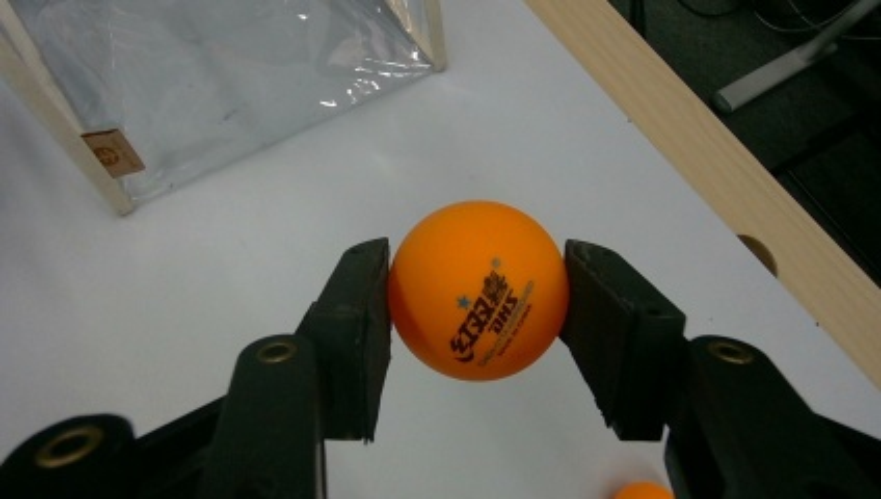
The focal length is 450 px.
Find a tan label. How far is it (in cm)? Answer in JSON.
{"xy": [109, 144], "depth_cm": 24.3}
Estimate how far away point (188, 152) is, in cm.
29.9
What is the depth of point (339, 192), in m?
0.305
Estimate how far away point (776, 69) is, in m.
1.294
